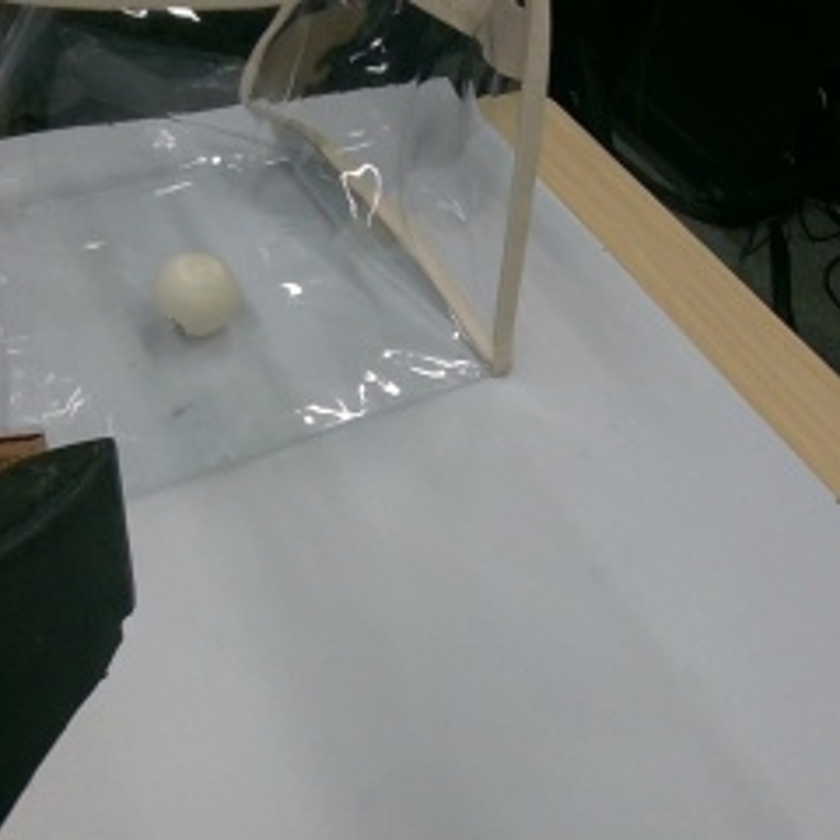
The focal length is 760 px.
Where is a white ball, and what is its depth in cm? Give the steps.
Location: (197, 278)
Edge pixels: (167, 263), (226, 322)
Size in the image = sqrt((226 - 167)^2 + (322 - 263)^2) = 83 px
Real size: about 4.3 cm
Distance = focal length * real size / size in the image = 760 * 4.3 / 83 = 39.4 cm
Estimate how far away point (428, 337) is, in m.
0.406
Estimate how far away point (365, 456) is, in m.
0.352
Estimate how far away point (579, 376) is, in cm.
40.7
